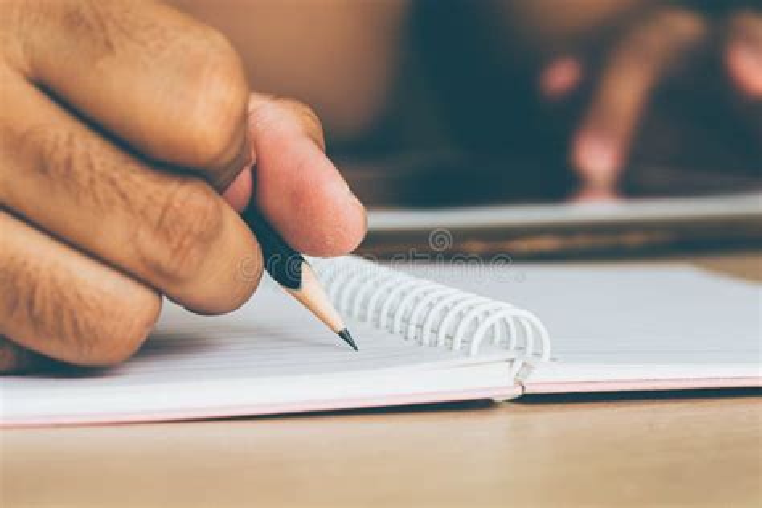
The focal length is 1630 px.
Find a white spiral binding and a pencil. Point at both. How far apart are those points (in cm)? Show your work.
White spiral binding: pixel (431, 311), depth ≈ 39.2 cm
Pencil: pixel (294, 274), depth ≈ 38.4 cm
Offset across the image ≈ 3.4 cm
Depth offset = 39.2 - 38.4 = 0.8 cm
Total distance = √(offset across the image² + depth offset²) = √(3.4² + 0.8²) = 3.5 cm
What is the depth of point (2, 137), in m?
0.347
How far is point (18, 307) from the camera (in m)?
0.353
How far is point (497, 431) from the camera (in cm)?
35.3
